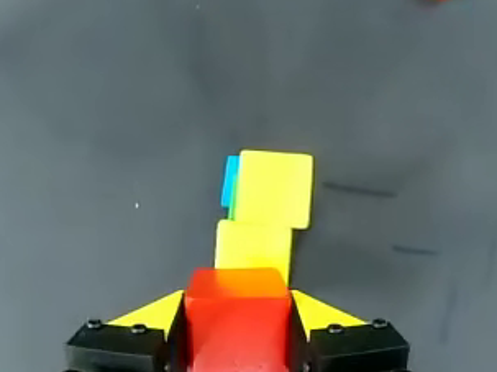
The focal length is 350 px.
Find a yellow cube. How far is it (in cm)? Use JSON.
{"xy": [274, 182], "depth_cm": 13.8}
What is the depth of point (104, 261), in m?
0.220
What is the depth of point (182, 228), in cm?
22.3
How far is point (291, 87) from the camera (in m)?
0.231
